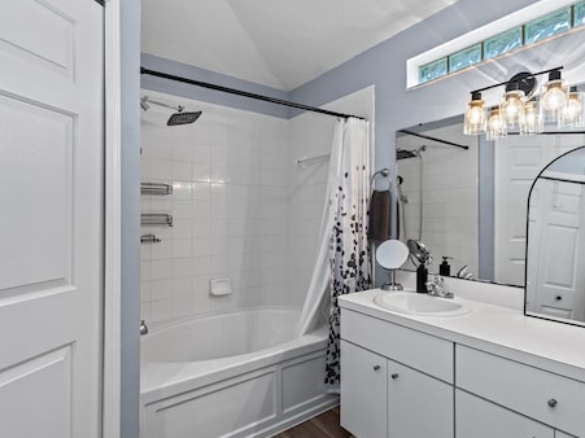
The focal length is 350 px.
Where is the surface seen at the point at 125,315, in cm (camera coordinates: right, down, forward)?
(-65, 37, 142)

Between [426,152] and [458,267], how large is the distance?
715mm

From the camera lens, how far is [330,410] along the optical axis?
7.62ft

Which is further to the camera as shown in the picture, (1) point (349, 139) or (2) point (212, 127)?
(2) point (212, 127)

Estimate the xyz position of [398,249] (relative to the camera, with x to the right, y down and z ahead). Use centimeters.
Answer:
(68, 19, 219)

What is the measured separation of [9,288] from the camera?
41.4 inches

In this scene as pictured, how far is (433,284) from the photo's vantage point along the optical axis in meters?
1.98

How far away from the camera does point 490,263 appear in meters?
1.79

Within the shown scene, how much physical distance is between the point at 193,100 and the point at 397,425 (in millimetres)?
2633

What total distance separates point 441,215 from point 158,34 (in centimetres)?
234

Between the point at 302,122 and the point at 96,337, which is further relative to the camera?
the point at 302,122

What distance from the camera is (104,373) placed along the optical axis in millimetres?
1320

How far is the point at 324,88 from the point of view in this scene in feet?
9.56

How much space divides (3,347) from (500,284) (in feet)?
6.57

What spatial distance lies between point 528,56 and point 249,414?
93.6 inches

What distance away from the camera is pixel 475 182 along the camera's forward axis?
186cm

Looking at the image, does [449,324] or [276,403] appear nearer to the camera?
[449,324]

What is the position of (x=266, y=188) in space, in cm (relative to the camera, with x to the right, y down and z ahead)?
(-23, -29, 330)

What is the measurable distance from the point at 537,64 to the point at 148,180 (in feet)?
8.38

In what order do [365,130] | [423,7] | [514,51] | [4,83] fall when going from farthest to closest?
[365,130] → [423,7] → [514,51] → [4,83]

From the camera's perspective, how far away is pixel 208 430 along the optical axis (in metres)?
1.88

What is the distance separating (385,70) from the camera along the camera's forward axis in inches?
92.5

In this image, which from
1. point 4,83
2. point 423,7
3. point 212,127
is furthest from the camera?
point 212,127
